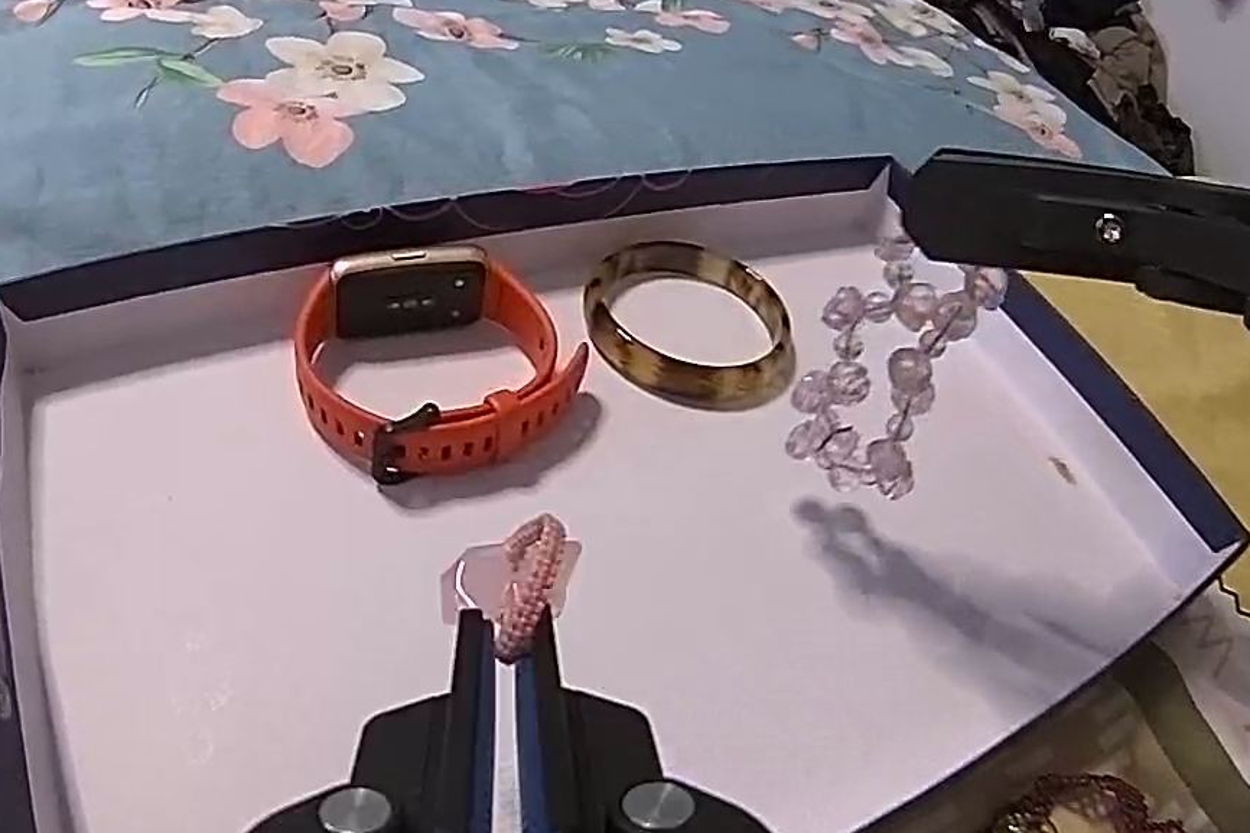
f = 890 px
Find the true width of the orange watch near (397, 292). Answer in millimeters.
I'd put it at 67 millimeters.
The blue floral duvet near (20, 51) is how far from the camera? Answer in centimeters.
Depth: 43.9 centimeters.
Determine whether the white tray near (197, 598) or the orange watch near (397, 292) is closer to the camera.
It looks like the white tray is nearer.
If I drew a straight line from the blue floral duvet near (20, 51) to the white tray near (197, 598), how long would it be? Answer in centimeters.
My estimate is 41.9 centimeters.
